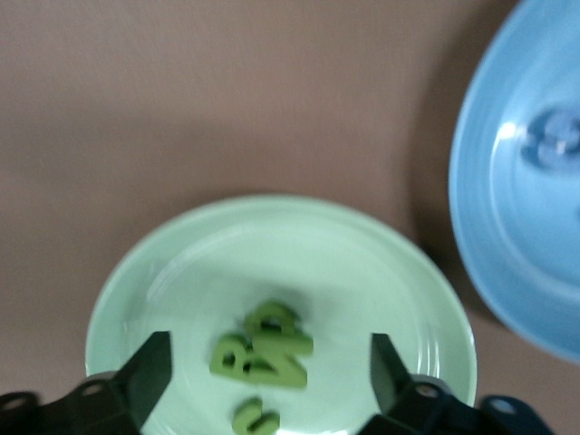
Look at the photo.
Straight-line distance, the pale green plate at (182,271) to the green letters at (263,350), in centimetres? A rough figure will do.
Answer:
approximately 6 cm
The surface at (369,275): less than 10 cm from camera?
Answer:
no
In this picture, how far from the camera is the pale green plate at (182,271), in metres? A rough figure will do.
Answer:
approximately 0.19 m
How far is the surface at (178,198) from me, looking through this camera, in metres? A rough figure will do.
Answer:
approximately 0.18 m
